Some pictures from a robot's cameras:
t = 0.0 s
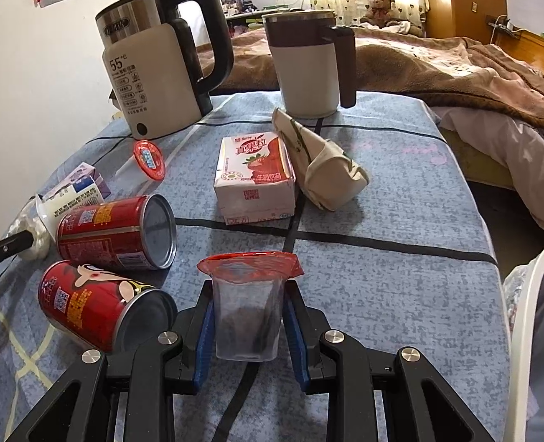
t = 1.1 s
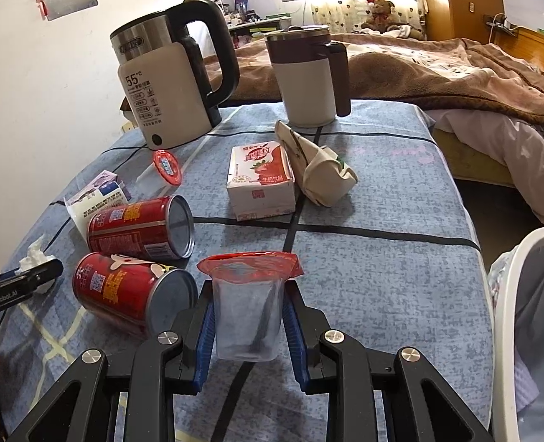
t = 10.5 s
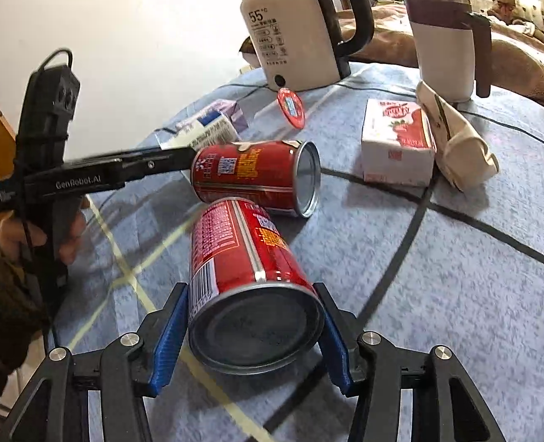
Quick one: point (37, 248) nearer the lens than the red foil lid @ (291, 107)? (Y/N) Y
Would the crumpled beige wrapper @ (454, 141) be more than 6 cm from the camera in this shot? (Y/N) Y
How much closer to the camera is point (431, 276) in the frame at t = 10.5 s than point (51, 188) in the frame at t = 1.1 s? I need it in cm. 83.4 cm
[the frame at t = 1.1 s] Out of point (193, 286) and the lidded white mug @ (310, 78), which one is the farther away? the lidded white mug @ (310, 78)
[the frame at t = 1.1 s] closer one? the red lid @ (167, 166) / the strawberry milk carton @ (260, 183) the strawberry milk carton
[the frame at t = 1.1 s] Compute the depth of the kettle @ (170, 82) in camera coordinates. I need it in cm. 31.4 cm
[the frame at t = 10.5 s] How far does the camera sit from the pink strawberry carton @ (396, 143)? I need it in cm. 14.7 cm
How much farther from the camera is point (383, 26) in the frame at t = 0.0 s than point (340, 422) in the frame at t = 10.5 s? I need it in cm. 166.7 cm
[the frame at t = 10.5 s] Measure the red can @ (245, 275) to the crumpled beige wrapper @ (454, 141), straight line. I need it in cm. 15.2 cm
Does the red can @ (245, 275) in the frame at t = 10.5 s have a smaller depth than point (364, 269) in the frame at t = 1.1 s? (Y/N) Y
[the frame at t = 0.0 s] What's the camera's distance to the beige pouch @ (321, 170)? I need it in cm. 16.0 cm
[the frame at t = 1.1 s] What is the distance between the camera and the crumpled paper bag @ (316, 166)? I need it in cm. 18.8 cm
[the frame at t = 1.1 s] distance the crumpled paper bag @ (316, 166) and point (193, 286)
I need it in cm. 12.4 cm
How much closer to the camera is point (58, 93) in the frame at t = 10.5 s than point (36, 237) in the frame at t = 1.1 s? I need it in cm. 14.3 cm
